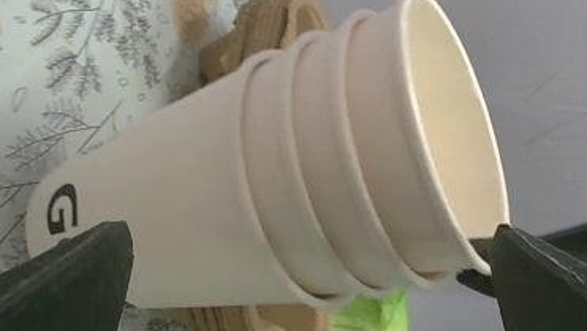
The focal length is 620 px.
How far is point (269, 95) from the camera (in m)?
0.171
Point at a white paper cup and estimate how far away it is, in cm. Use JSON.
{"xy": [435, 209], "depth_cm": 15.1}
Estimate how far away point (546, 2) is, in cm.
48.1
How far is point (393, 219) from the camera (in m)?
0.158
